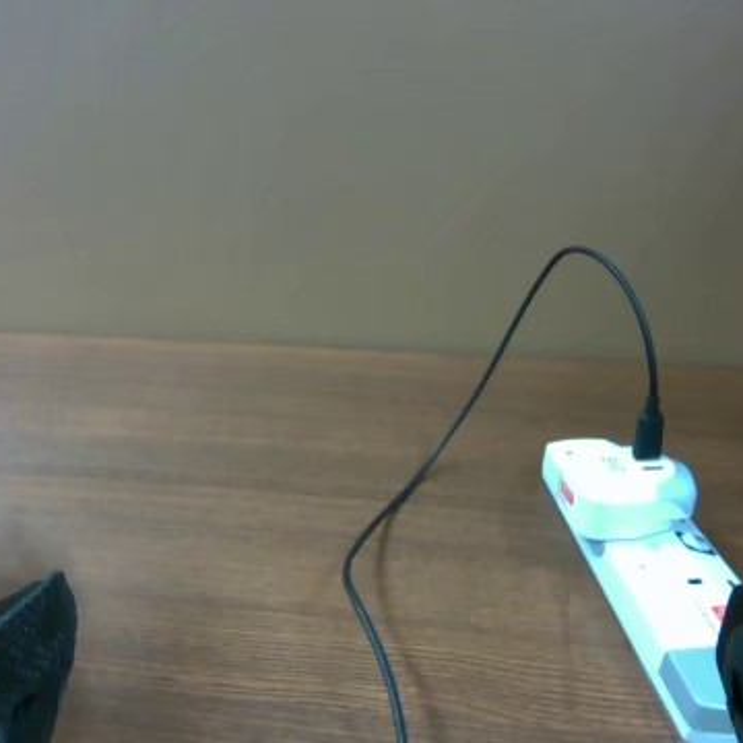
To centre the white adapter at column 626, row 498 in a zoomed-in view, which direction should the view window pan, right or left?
Right.
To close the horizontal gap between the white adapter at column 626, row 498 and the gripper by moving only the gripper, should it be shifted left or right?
Right.
